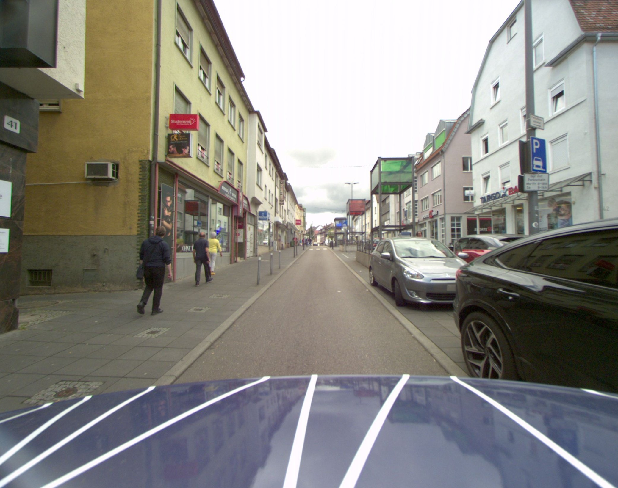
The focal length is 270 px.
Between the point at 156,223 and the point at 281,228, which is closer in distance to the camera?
the point at 156,223

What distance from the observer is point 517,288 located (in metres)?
2.25

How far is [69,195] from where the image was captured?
24.4ft

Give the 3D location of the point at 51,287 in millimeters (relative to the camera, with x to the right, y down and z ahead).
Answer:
(-6806, 1149, 7360)

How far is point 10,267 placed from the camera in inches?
167

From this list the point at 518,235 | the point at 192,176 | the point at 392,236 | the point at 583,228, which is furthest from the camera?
the point at 392,236

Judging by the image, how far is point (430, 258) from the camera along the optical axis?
285 inches

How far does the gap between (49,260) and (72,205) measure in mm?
1547

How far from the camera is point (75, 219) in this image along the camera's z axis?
7.40 m

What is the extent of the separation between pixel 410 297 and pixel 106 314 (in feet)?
20.4

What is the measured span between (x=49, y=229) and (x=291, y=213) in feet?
130

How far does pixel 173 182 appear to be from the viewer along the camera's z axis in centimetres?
863

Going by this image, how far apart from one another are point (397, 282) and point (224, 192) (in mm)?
9390

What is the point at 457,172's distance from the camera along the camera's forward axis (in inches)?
1022

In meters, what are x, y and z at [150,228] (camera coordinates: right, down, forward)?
(-4.28, -0.42, 7.45)

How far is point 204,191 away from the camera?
1087cm

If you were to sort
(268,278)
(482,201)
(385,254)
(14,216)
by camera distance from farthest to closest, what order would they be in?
(482,201) > (268,278) > (385,254) > (14,216)

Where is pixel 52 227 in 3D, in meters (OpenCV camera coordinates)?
(-6.86, -0.43, 7.42)

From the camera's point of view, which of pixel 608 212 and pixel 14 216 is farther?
pixel 608 212

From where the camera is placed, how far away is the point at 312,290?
856 cm

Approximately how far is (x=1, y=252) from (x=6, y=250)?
0.10m

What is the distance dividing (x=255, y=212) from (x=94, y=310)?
1435cm

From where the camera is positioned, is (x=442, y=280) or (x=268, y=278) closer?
(x=442, y=280)
